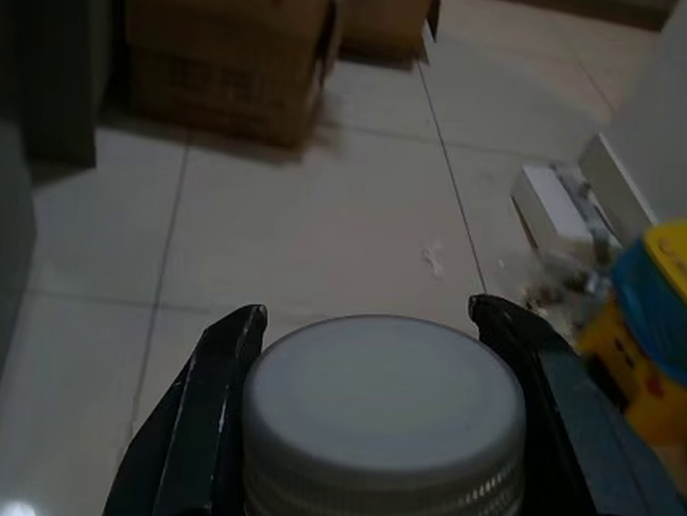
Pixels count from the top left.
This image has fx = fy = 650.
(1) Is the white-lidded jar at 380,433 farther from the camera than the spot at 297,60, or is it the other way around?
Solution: the spot at 297,60
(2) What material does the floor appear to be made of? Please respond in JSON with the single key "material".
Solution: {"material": "tile"}
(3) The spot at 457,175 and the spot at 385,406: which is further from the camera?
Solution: the spot at 457,175
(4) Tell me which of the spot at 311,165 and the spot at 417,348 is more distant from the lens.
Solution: the spot at 311,165
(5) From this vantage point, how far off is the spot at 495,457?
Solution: 2.8 in
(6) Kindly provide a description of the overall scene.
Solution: A dark two-fingered gripper holds a container with a pale, ridged lid above a light floor in a dimly lit room. Brown boxes rest on the floor in the background, while a white box, some small clutter and a yellow and blue object with a cartoon-like face are at the right.
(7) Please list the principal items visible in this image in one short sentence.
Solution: The image shows a container with a pale round lid between two dark gripper fingers, brown boxes, a small white box, and a yellow and blue object.
